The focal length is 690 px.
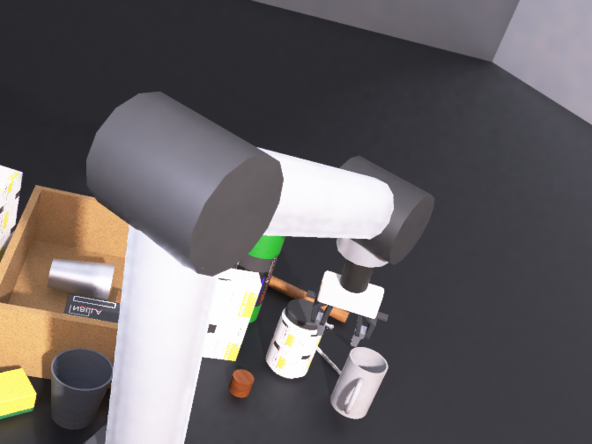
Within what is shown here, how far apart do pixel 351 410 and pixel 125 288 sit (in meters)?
0.722

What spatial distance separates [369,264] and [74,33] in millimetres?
2123

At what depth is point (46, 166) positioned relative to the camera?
1675mm

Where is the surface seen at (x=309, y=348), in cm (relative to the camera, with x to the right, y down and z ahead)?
(2.4, 22.5, 123.5)

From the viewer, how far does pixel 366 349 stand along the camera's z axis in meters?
1.240

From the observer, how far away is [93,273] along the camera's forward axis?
4.070 ft

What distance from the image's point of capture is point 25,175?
1607 mm

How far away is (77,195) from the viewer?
4.465 ft

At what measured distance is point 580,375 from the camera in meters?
1.603

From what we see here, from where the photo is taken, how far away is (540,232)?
2339 millimetres

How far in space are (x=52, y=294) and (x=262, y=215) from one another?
0.819 meters

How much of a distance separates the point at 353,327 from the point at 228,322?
0.364m

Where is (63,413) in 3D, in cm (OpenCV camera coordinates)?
(-33.4, 27.6, 98.8)

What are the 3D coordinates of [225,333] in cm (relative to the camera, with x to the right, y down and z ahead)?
(-12.4, 19.7, 122.5)

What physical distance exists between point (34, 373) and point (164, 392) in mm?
523

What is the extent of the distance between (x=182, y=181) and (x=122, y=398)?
265 millimetres

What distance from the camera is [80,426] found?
1.011 metres

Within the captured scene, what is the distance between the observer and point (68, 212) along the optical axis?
136.8 centimetres
